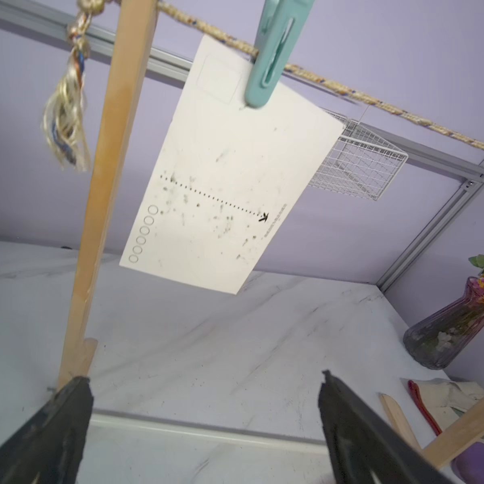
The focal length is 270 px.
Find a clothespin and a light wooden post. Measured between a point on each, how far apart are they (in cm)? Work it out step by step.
Clothespin: pixel (268, 67), depth ≈ 12.7 cm
Light wooden post: pixel (142, 24), depth ≈ 11.1 cm
Offset across the image ≈ 5.6 cm
Depth offset = 12.7 - 11.1 = 1.6 cm
Straight-line distance = √(offset across the image² + depth offset²) = √(5.6² + 1.6²) = 5.8 cm
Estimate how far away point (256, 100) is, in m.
0.139
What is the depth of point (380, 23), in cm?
46.1
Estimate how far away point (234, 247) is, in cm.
19.6
